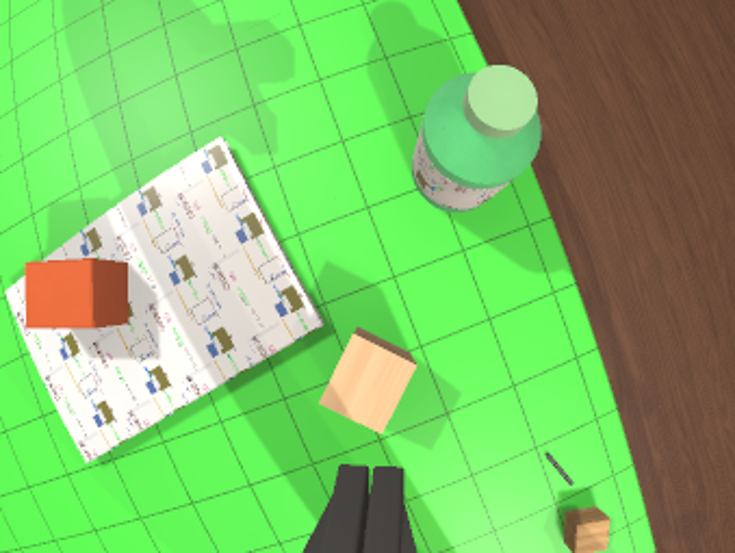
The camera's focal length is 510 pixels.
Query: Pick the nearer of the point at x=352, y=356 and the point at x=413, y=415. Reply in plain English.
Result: The point at x=352, y=356 is the nearer one.
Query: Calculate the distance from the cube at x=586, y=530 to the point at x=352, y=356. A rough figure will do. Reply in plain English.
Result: approx 8 inches
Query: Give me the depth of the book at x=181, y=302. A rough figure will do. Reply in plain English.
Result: 12 inches.
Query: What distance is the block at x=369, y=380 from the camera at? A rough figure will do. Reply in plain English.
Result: The block at x=369, y=380 sits about 11 inches away.
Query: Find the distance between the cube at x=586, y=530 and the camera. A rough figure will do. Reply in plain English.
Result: Roughly 12 inches.
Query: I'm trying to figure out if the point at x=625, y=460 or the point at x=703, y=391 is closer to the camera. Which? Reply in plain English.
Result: The point at x=625, y=460, it seems.
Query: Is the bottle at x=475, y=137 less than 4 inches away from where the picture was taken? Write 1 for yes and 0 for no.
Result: 0
